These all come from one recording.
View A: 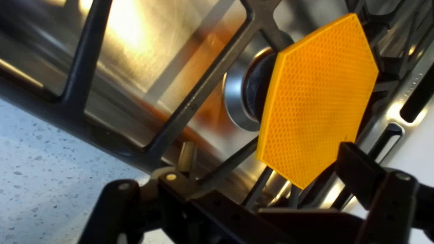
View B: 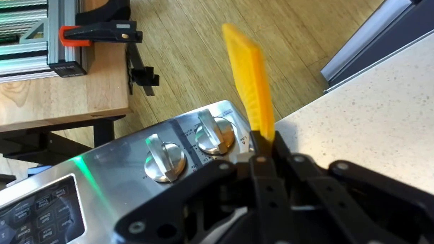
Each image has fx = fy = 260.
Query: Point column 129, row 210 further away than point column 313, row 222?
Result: Yes
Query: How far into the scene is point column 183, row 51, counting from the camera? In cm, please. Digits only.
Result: 122.2
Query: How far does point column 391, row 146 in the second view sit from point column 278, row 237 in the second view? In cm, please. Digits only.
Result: 36.7
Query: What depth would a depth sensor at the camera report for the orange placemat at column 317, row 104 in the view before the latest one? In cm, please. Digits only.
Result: 26.9
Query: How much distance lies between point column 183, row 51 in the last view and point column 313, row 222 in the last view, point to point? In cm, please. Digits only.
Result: 120.4
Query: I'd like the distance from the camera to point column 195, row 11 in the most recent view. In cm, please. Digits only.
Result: 129.0
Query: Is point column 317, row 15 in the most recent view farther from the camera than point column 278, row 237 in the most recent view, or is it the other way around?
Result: point column 317, row 15 in the most recent view
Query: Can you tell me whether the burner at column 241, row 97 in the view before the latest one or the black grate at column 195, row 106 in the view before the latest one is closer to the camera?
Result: black grate
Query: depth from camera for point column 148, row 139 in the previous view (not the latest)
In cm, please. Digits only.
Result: 20.0
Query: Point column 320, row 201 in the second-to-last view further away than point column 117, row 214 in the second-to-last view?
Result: Yes
